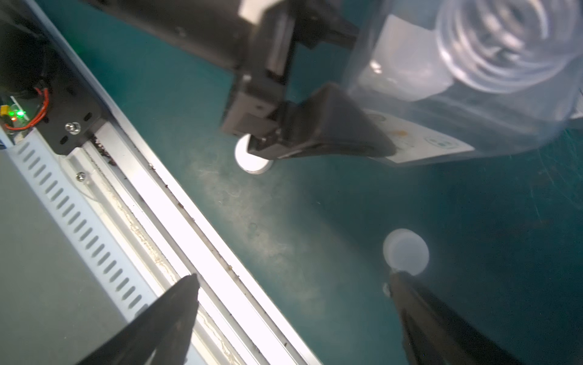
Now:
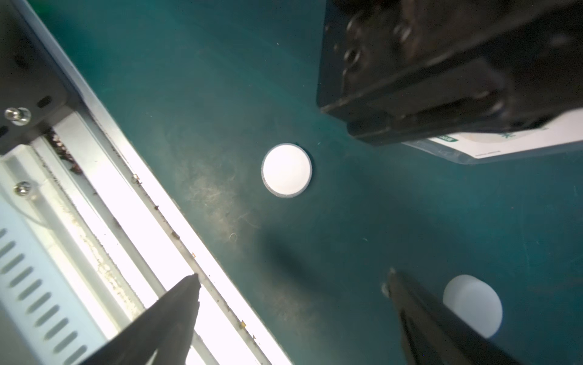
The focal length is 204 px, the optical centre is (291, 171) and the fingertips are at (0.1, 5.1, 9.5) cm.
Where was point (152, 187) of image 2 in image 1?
[162, 171]
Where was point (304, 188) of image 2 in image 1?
[268, 166]
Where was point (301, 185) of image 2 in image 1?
[264, 164]
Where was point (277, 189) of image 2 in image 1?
[246, 168]
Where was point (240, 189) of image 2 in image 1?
[222, 169]
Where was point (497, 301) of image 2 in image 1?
[425, 246]
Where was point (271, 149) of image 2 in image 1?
[240, 138]
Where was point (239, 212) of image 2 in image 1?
[222, 186]
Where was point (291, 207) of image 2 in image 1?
[262, 180]
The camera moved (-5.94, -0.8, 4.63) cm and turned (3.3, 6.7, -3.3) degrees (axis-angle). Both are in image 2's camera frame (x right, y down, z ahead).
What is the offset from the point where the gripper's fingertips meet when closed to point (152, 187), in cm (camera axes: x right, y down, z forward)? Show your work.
Same point in image 1: (162, 171)
Lens distortion: small
With the camera's turn undone = (162, 171) rotated by (-3.3, -6.7, 3.3) degrees = (126, 174)
Parallax in x = 126 - 152 = -26 px
Pixels from centre = 126 - 291 = -165 px
Depth = (focal length * move right - pixels from centre * move ahead) / parallax = (204 * (-5.94) - (-165) * 4.63) / (-26) = (-1211.76 - (-763.95)) / (-26) = -447.81 / (-26) = 17.2 cm
Right of the camera = (x - centre x) * depth / focal length = (152 - 291) * 17.2 / 204 = -11.7 cm
Down from the camera = (y - centre y) * depth / focal length = (187 - 171) * 17.2 / 204 = 1.3 cm
From the fingertips = (right, down, depth) - fingertips = (-11.7, 1.3, 17.2) - (0.1, 5.1, 9.5) = (-11.8, -3.8, 7.7) cm
If I closed now, would that point be between the fingertips? no
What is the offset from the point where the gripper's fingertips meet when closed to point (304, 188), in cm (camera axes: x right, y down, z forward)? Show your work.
Same point in image 1: (268, 166)
Lens distortion: small
With the camera's turn undone = (268, 166) rotated by (-3.3, -6.7, 3.3) degrees = (243, 176)
Parallax in x = 243 - 304 = -61 px
Pixels from centre = 243 - 291 = -48 px
Depth = (focal length * move right - pixels from centre * move ahead) / parallax = (204 * (-5.94) - (-48) * 4.63) / (-61) = (-1211.76 - (-222.24)) / (-61) = -989.52 / (-61) = 16.2 cm
Right of the camera: about 1.0 cm
Down from the camera: about 1.2 cm
From the fingertips = (right, down, depth) - fingertips = (1.0, 1.2, 16.2) - (0.1, 5.1, 9.5) = (0.9, -3.9, 6.7) cm
If I closed now, would that point be between the fingertips? no
